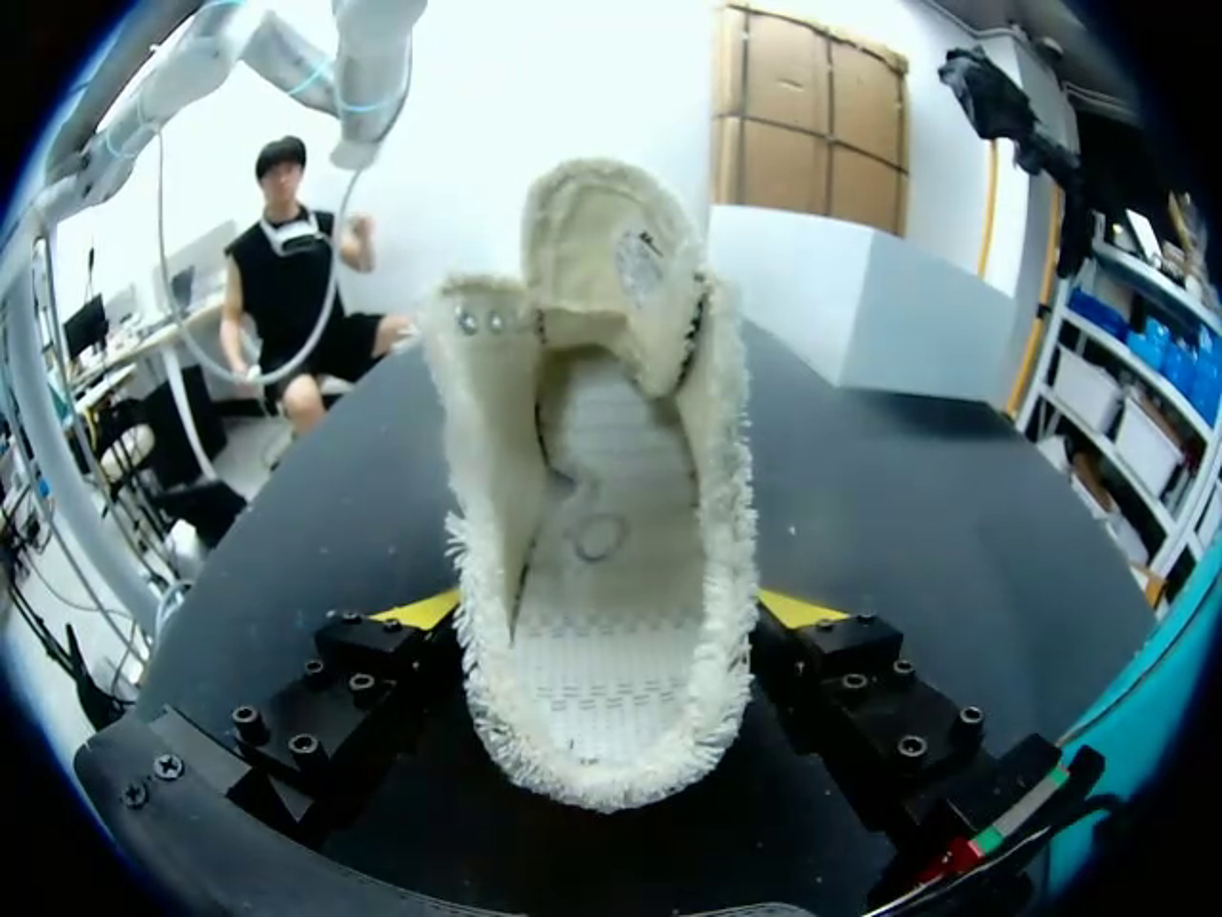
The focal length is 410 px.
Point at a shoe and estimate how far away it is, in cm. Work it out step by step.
Pixel: (652, 658)
Edges: (459, 502), (749, 468)
Size in the image = √((749 - 459)² + (502 - 468)²) = 292 px
Physical size ≈ 7.2 cm
Distance from the camera = focal length · physical size / size in the image = 410 · 7.2 / 292 = 10.1 cm
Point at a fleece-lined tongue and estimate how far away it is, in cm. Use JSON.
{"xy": [608, 239], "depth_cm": 14.3}
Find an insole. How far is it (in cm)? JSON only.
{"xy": [613, 602], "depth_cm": 12.2}
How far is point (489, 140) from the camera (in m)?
1.104
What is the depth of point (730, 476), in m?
0.095
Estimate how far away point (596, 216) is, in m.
0.135
